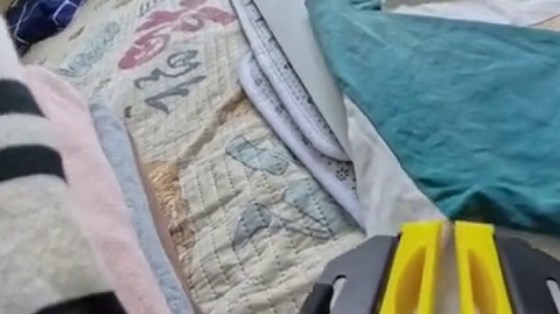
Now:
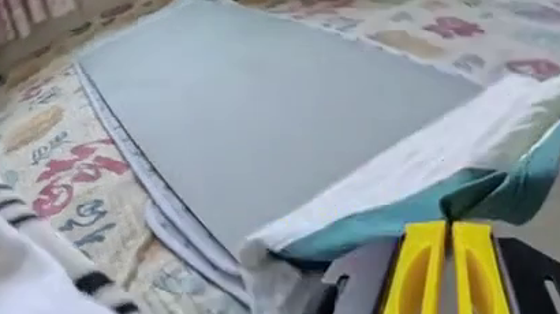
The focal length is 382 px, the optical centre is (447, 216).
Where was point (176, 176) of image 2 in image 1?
[284, 28]
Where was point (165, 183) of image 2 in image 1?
[271, 34]
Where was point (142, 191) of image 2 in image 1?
[244, 44]
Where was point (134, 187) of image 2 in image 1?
[236, 39]
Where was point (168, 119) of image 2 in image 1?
out of view
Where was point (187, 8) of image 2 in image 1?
out of view
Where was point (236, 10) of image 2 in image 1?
out of view
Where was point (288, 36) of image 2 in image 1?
out of view
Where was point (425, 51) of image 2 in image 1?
out of view
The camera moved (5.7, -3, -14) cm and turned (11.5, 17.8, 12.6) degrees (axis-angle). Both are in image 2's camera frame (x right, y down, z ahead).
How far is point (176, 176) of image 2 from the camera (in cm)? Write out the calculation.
Same point in image 1: (284, 28)
Lens distortion: too large to triangulate
Estimated depth ~ 50.4 cm
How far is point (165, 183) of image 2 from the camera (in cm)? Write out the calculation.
Same point in image 1: (271, 34)
Lens distortion: too large to triangulate
Estimated depth ~ 49.8 cm
